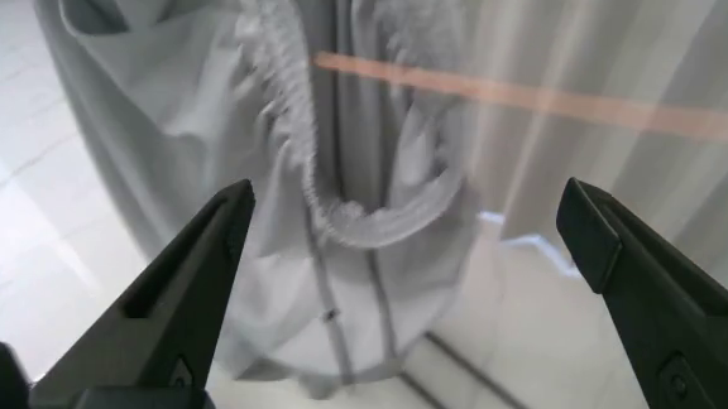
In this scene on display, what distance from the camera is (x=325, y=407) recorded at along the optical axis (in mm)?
1055

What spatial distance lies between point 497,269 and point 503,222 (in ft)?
0.62

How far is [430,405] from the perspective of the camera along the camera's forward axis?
1058 millimetres

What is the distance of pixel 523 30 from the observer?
1069 millimetres

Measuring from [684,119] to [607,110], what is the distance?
16.7 centimetres

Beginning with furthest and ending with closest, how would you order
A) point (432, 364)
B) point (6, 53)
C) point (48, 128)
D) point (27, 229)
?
point (6, 53), point (48, 128), point (27, 229), point (432, 364)

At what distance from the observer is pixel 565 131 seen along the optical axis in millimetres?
1136

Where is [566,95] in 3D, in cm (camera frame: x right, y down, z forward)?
(54.8, -29.6, 108.0)

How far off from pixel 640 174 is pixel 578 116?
22.2 cm

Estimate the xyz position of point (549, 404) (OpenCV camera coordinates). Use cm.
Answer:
(48.8, 52.8, 105.4)

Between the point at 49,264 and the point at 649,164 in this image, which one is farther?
the point at 49,264

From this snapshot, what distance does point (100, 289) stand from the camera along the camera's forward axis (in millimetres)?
1278

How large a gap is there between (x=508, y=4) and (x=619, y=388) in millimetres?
1081

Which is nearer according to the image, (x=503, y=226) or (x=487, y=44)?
(x=487, y=44)

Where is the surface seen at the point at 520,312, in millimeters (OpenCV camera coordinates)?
(481, 333, 1242)

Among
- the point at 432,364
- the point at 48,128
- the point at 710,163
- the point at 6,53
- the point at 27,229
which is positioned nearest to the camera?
the point at 710,163

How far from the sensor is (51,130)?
184.3cm

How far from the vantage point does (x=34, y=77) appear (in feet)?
7.07

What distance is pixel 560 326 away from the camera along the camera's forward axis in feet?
3.98

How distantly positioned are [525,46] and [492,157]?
39.2 centimetres

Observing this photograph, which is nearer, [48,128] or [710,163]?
[710,163]

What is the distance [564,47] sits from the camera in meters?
1.01

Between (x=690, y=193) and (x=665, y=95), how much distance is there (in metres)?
0.27
